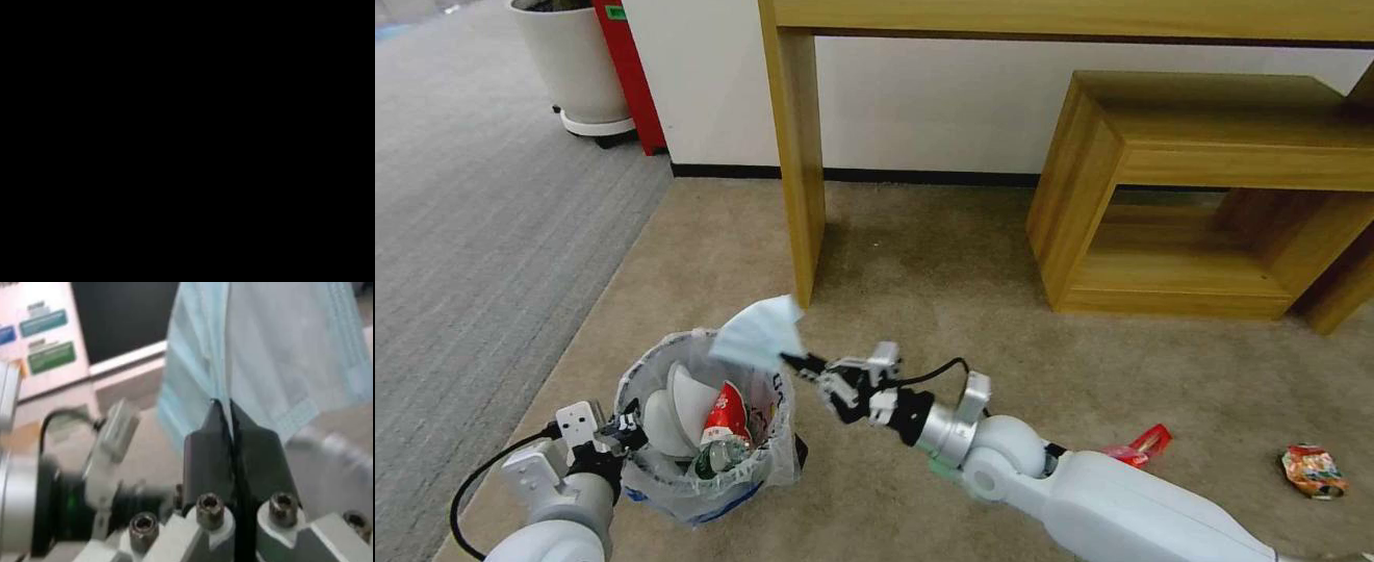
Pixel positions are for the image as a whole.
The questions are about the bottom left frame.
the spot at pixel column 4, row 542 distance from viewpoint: 26 centimeters
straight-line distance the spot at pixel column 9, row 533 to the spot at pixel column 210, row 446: 22 centimeters
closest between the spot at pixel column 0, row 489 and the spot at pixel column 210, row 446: The spot at pixel column 210, row 446
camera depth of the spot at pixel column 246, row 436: 12 centimeters
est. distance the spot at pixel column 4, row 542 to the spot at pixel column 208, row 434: 22 centimeters
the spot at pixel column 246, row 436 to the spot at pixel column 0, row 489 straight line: 22 centimeters
